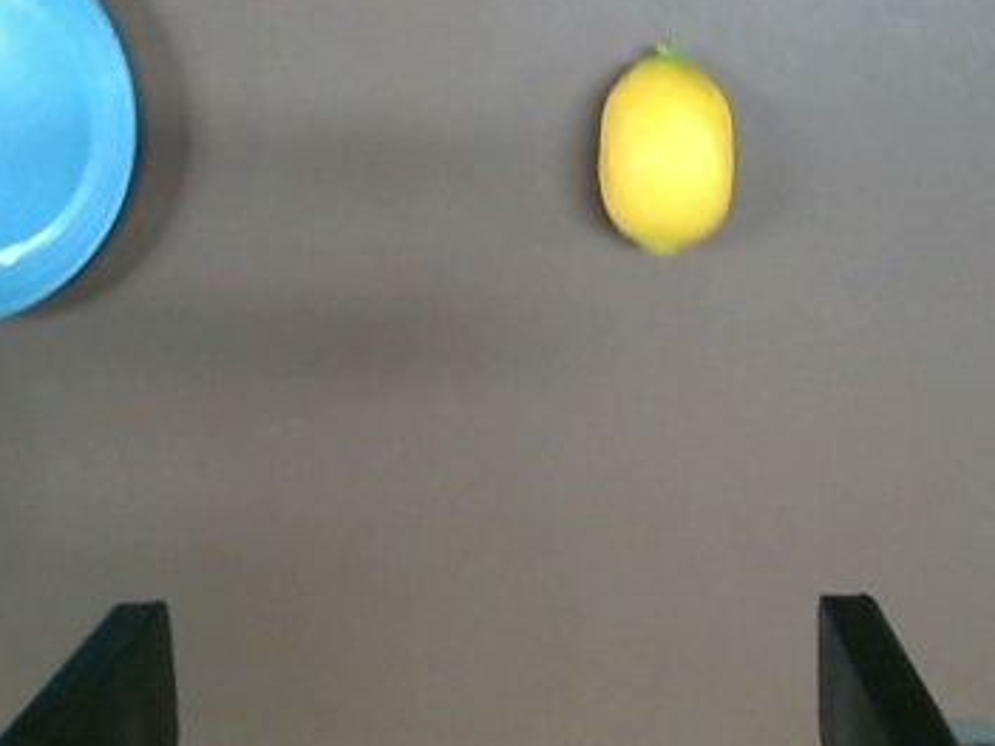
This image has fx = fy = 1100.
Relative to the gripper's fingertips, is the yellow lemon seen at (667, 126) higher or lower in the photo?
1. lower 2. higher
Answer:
2
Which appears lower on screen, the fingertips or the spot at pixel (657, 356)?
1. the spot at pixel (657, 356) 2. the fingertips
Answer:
2
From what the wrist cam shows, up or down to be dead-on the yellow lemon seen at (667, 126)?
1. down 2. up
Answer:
2
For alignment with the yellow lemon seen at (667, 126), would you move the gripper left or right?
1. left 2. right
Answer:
2
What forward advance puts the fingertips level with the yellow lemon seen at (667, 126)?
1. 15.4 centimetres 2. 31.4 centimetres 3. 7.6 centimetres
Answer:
2
